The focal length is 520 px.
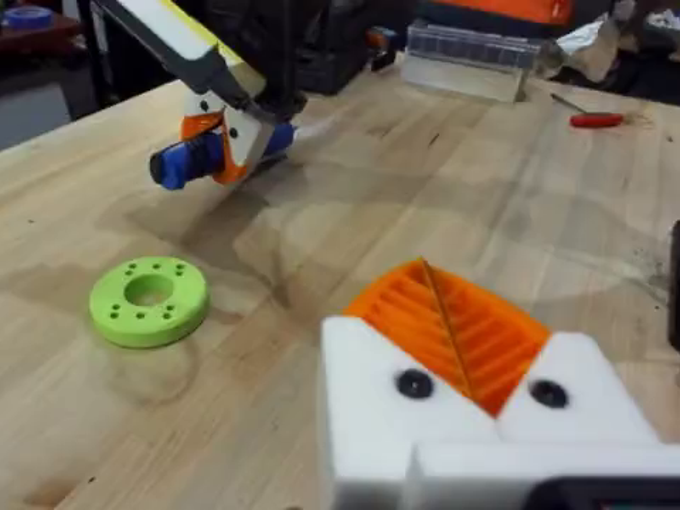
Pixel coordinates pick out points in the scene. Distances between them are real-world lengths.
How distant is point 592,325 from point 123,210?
44.1 centimetres

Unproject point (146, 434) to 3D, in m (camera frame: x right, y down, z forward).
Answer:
(-0.121, 0.112, 0.313)

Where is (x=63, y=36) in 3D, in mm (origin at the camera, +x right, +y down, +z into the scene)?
(-788, -624, 1417)

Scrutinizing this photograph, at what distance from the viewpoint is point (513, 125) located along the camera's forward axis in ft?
2.466

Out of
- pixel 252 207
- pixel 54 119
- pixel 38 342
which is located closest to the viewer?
pixel 38 342

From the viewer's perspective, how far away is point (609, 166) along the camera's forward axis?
66.5 centimetres

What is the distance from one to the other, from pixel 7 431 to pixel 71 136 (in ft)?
1.445

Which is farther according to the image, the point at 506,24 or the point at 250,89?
the point at 506,24

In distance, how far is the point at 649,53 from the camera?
1.523 m

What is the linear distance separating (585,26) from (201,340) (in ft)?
4.759

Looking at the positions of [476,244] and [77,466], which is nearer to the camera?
[77,466]

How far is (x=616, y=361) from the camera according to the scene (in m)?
0.399

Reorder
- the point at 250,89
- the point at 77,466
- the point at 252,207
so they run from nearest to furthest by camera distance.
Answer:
the point at 77,466 < the point at 250,89 < the point at 252,207

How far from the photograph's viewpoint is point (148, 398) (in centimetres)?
33.4

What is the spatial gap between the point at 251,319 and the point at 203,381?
0.224ft

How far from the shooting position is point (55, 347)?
36.1 cm

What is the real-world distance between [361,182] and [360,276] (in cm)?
17.0

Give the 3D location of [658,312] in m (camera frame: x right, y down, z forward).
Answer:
(0.261, 0.048, 0.447)

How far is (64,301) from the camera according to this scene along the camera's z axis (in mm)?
399

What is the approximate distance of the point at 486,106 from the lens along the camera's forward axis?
0.802m

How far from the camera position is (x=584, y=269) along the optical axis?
0.489m

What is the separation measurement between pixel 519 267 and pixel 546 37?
1.541 ft

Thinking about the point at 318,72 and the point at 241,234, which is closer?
the point at 241,234
